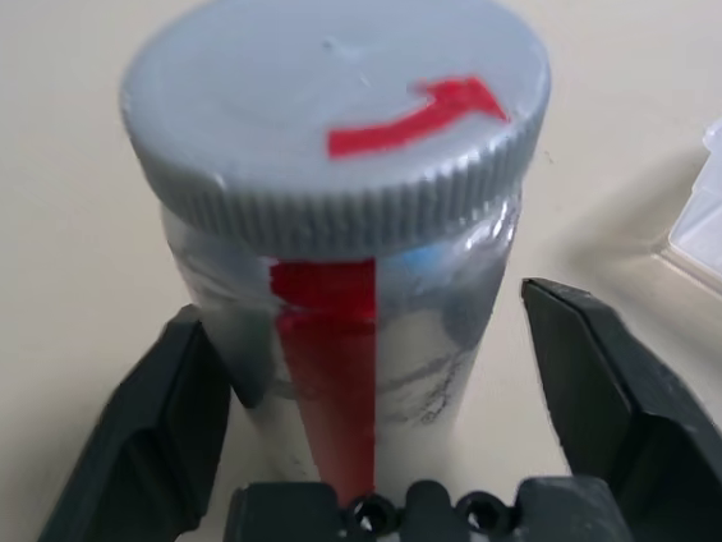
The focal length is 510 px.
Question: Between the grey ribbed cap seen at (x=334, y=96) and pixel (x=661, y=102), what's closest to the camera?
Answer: The closer one is the grey ribbed cap seen at (x=334, y=96).

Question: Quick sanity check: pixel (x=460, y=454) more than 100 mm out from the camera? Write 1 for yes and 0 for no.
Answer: 1

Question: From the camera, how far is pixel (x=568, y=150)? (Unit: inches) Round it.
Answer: 9 in from the camera.

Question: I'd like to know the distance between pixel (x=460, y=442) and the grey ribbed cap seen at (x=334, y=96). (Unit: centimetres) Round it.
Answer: I'd say 12 cm.

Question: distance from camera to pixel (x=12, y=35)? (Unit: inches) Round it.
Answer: I'd estimate 12 in.

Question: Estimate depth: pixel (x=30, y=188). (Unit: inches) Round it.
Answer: About 8 in from the camera.

